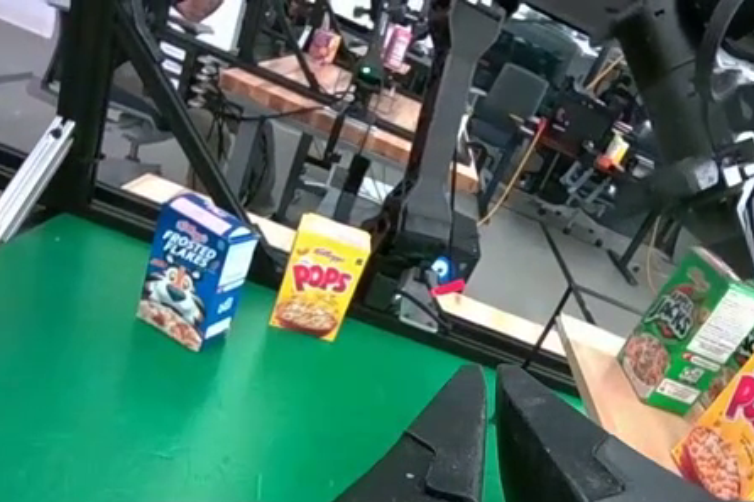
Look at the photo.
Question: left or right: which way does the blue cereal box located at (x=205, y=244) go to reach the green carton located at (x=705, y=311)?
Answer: Right.

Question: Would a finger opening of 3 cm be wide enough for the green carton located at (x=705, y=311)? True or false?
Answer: False.

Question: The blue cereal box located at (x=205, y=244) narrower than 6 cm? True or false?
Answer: False.

